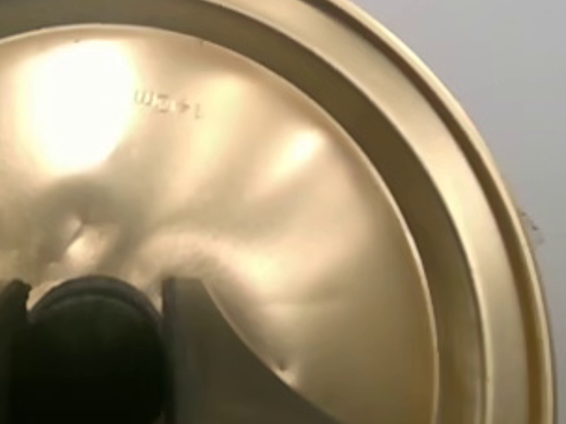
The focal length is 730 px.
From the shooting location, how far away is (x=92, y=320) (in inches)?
4.59

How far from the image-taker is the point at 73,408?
4.62 inches

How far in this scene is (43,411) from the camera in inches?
4.61

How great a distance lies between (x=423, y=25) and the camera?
1.752 ft

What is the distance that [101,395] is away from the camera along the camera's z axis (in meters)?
0.118
